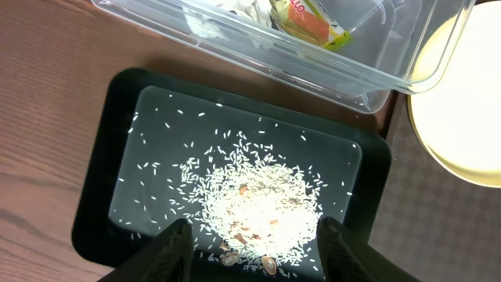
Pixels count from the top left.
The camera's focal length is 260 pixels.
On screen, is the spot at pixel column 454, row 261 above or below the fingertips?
The spot at pixel column 454, row 261 appears below the fingertips in the 2D image.
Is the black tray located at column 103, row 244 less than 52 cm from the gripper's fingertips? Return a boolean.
True
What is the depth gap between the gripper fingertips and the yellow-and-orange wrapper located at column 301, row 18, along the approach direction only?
21.0 cm ahead.
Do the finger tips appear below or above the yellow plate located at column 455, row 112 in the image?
The finger tips appear below the yellow plate located at column 455, row 112 in the image.
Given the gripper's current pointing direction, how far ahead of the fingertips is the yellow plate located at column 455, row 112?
Around 18.6 cm forward.
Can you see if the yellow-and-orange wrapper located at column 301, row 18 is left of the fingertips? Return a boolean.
False
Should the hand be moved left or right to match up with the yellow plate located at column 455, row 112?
The yellow plate located at column 455, row 112? right.
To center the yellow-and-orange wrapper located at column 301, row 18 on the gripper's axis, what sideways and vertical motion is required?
It's 5.0 cm right and 7.1 cm up.
